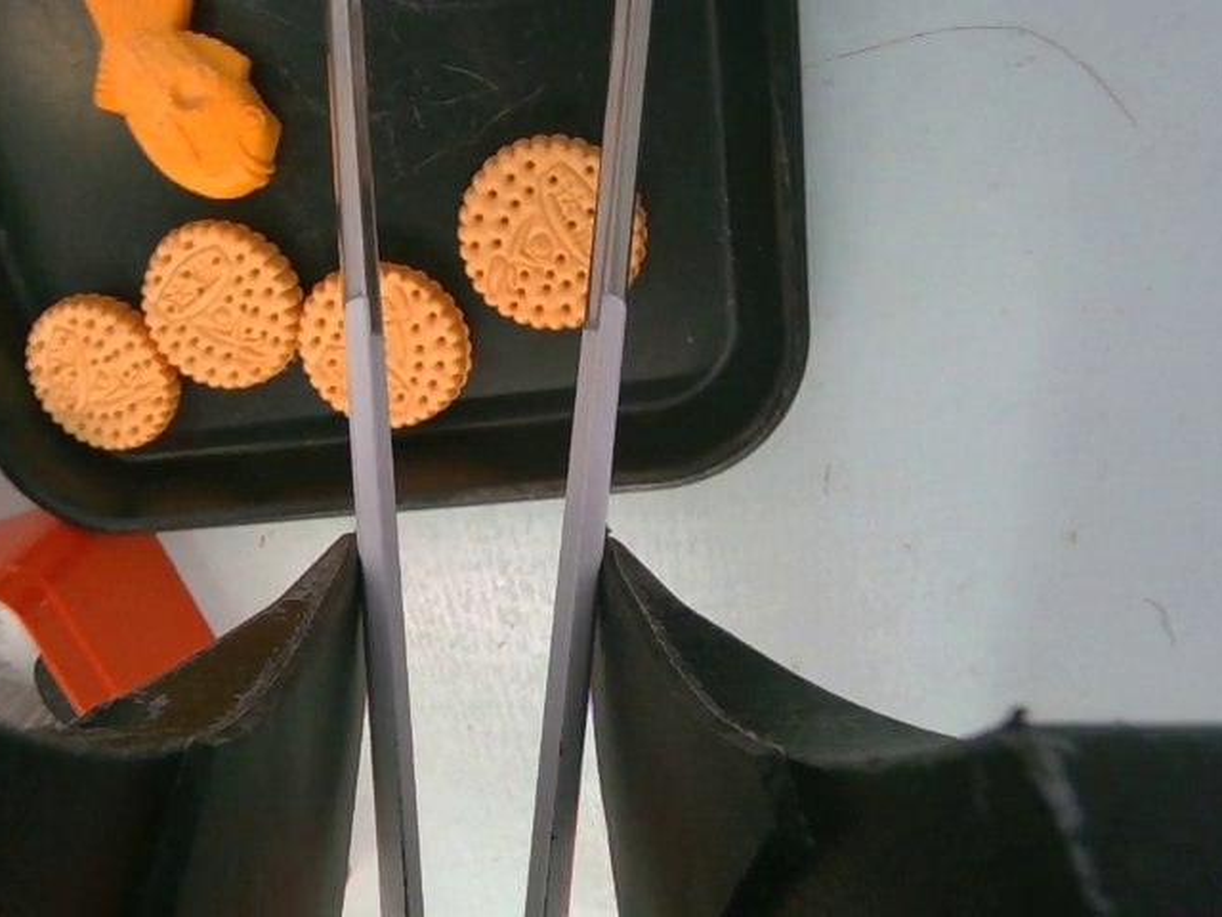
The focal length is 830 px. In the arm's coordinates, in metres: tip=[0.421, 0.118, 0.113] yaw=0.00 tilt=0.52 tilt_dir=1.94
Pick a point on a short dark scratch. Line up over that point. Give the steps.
Short dark scratch: at (1037, 37)
Going straight down, the gripper lands at: (549, 387)
Offset right in the picture ~ 0.106 m
Offset up in the picture ~ 0.090 m
Picture right, in the arm's axes = (cos(yaw), sin(yaw)) = (cos(0.00), sin(0.00)) = (1.000, 0.000)
Picture up, in the arm's axes = (-sin(yaw), cos(yaw)) = (0.000, 1.000)
Move = offset right * picture right + offset up * picture up = 0.106 * (1.000, 0.000) + 0.090 * (0.000, 1.000) = (0.106, 0.090) m
Goal = tip + move = (0.421, 0.118) + (0.106, 0.090) = (0.527, 0.208) m
Distance to move = sqrt(0.106**2 + 0.090**2) = 0.139 m
Lined up before the move (within 0.02 m)? 0.139 >= 0.02, so no
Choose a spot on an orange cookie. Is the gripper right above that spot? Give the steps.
Orange cookie: at (531, 195)
Going straight down, the gripper lands at: (549, 387)
Offset right in the picture ~ -0.005 m
Offset up in the picture ~ 0.053 m
Picture right, in the arm's axes = (cos(yaw), sin(yaw)) = (cos(0.00), sin(0.00)) = (1.000, 0.000)
Picture up, in the arm's axes = (-sin(yaw), cos(yaw)) = (0.000, 1.000)
Move = offset right * picture right + offset up * picture up = -0.005 * (1.000, 0.000) + 0.053 * (0.000, 1.000) = (-0.005, 0.053) m
Goal = tip + move = (0.421, 0.118) + (-0.005, 0.053) = (0.416, 0.171) m
Distance to move = sqrt((-0.005)**2 + 0.053**2) = 0.053 m
Lined up (within 0.02 m)? 0.053 >= 0.02, so no
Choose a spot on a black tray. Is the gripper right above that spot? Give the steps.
Black tray: at (29, 209)
Going straight down, the gripper lands at: (549, 387)
Offset right in the picture ~ -0.156 m
Offset up in the picture ~ 0.046 m
Picture right, in the arm's axes = (cos(yaw), sin(yaw)) = (cos(0.00), sin(0.00)) = (1.000, 0.000)
Picture up, in the arm's axes = (-sin(yaw), cos(yaw)) = (0.000, 1.000)
Move = offset right * picture right + offset up * picture up = -0.156 * (1.000, 0.000) + 0.046 * (0.000, 1.000) = (-0.156, 0.046) m
Goal = tip + move = (0.421, 0.118) + (-0.156, 0.046) = (0.265, 0.164) m
Distance to move = sqrt((-0.156)**2 + 0.046**2) = 0.163 m
Lined up (within 0.02 m)? 0.163 >= 0.02, so no
